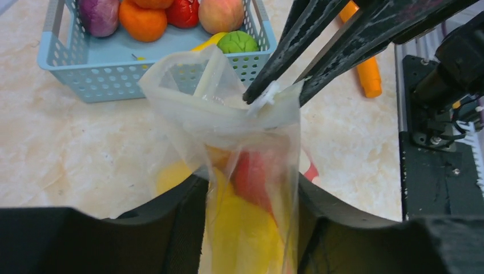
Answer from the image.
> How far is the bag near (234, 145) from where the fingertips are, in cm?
It's 4.8 centimeters.
